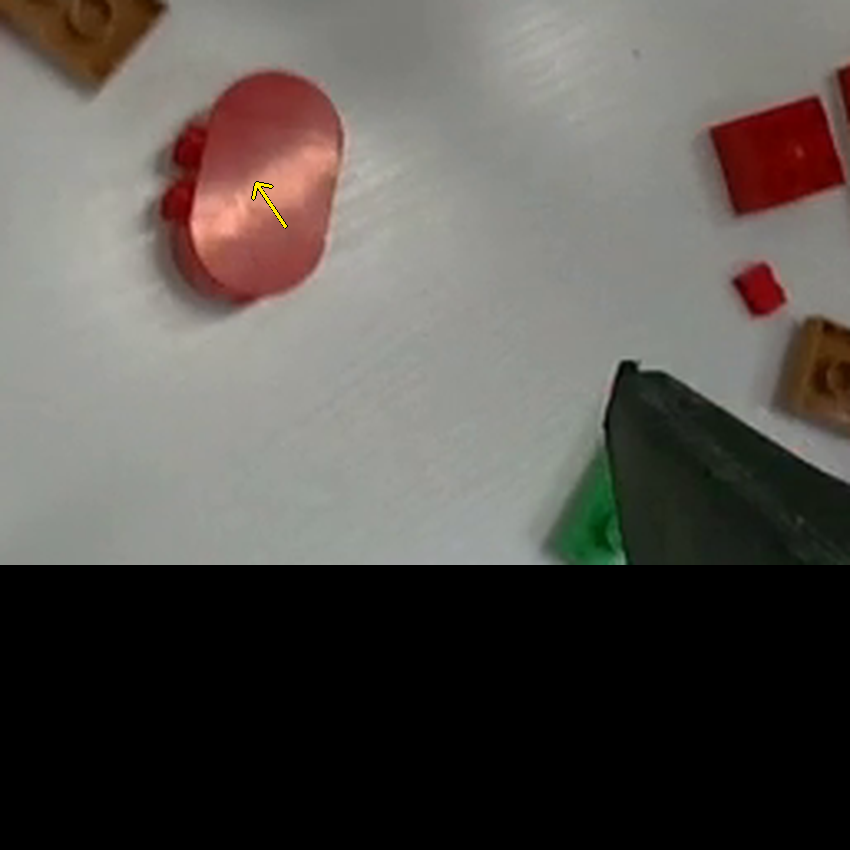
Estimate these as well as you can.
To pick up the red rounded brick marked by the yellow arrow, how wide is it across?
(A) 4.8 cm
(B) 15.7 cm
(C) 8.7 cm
(A) 4.8 cm
